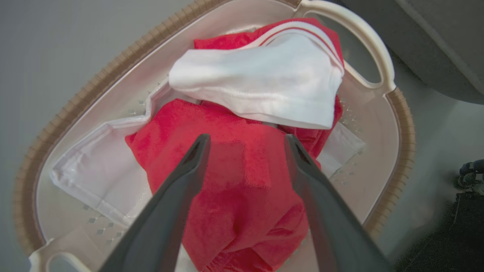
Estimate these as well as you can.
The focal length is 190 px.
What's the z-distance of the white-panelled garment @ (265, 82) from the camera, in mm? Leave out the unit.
138
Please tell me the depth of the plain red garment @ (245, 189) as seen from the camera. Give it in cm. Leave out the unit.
13.7
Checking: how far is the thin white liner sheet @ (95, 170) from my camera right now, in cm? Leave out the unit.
15.7
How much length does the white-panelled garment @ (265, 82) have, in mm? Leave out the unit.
125
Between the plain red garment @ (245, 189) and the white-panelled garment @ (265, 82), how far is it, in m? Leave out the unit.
0.080
